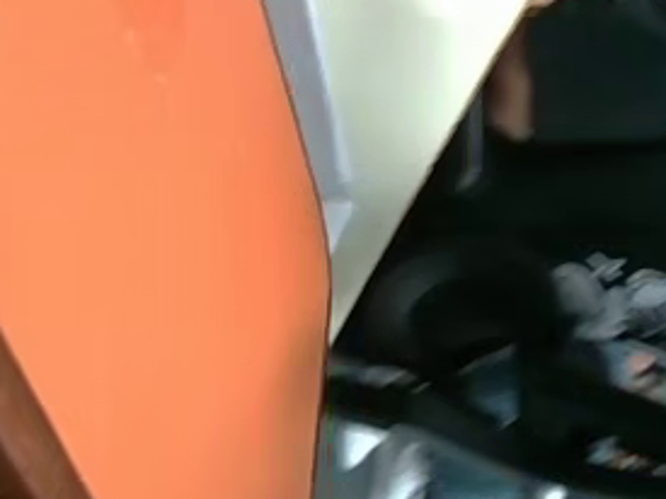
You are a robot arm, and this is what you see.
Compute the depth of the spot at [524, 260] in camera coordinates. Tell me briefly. The camera depth at the spot at [524, 260] is 33.9 inches.
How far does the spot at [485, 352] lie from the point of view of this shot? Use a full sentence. Relative to the camera, the spot at [485, 352] sits at a depth of 35.9 inches.
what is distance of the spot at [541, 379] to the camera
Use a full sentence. From where the picture was taken, the spot at [541, 379] is about 35.2 inches away.
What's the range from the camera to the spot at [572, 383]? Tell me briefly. The spot at [572, 383] is at a depth of 35.1 inches.
